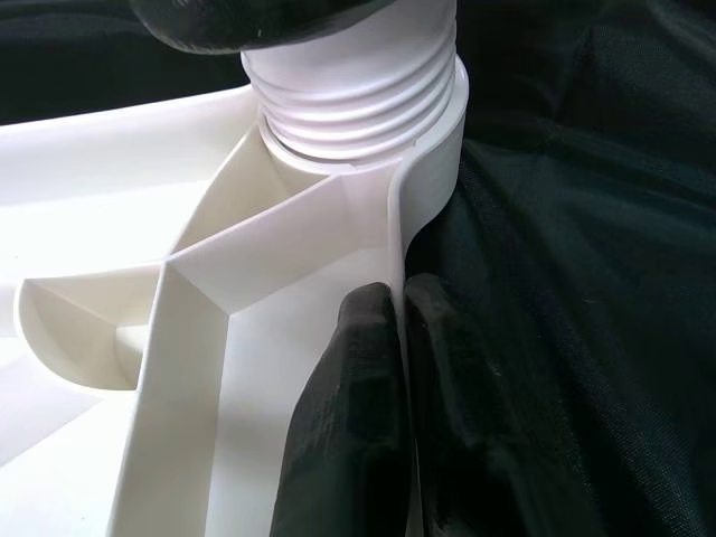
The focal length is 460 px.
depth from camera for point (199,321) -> 13.2 cm
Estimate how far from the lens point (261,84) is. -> 10.5 cm
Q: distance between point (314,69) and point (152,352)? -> 7.5 cm
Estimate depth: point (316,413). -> 6.2 cm
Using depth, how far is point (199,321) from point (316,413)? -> 8.1 cm
